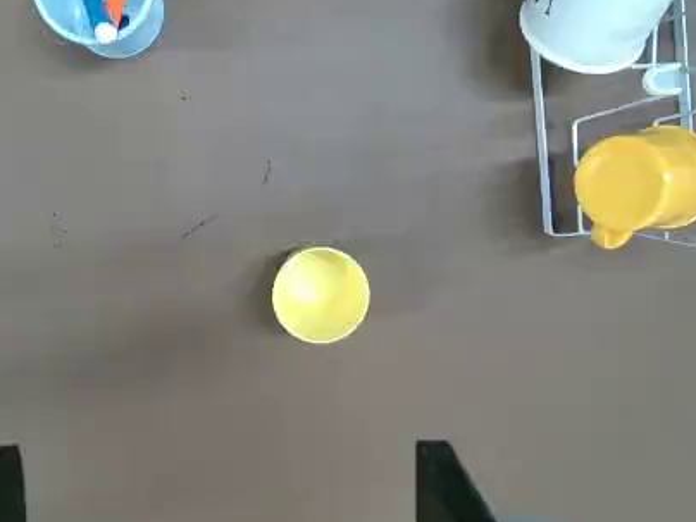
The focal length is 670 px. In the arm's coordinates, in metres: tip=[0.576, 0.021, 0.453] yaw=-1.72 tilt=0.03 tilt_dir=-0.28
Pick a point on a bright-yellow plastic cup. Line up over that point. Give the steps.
Bright-yellow plastic cup: pixel (319, 290)
Where the gripper would land: (252, 235)
Error right in the image ≈ 0.054 m
Error up in the image ≈ -0.038 m
Image right, in the arm's axes = (cos(yaw), sin(yaw)) = (cos(-1.72), sin(-1.72)) = (-0.149, -0.989)
Image up, in the arm's axes = (-sin(yaw), cos(yaw)) = (0.989, -0.149)
Move = error right × image right + error up × image up = 0.054 × (-0.149, -0.989) + (-0.038) × (0.989, -0.149) = (-0.046, -0.048) m
New position = tip + move = (0.576, 0.021) + (-0.046, -0.048) = (0.530, -0.027) m
Length of the move = √((-0.046)² + (-0.048)²) = 0.066 m
Lined up before moving (within 0.02 m)? 0.066 ≥ 0.02, so no
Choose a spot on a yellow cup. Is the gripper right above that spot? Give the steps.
Yellow cup: pixel (648, 178)
Where the gripper would land: (252, 235)
Error right in the image ≈ 0.263 m
Error up in the image ≈ 0.053 m
Image right, in the arm's axes = (cos(yaw), sin(yaw)) = (cos(-1.72), sin(-1.72)) = (-0.149, -0.989)
Image up, in the arm's axes = (-sin(yaw), cos(yaw)) = (0.989, -0.149)
Move = error right × image right + error up × image up = 0.263 × (-0.149, -0.989) + 0.053 × (0.989, -0.149) = (0.013, -0.268) m
New position = tip + move = (0.576, 0.021) + (0.013, -0.268) = (0.589, -0.247) m
Length of the move = √(0.013² + (-0.268)²) = 0.268 m
Lined up (within 0.02 m)? 0.268 ≥ 0.02, so no
